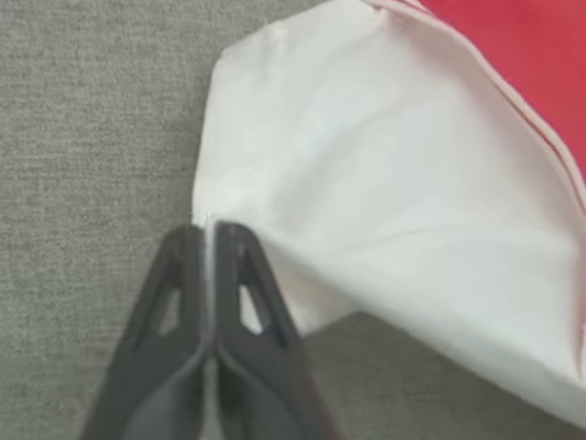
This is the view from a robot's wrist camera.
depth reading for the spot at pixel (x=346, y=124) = 178 mm
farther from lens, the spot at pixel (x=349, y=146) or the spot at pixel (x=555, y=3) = The spot at pixel (x=555, y=3)
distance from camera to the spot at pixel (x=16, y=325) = 146 mm
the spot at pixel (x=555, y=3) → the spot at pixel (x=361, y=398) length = 161 mm
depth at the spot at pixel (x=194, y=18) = 193 mm
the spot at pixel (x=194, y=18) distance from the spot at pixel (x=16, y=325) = 100 mm
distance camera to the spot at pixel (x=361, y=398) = 173 mm
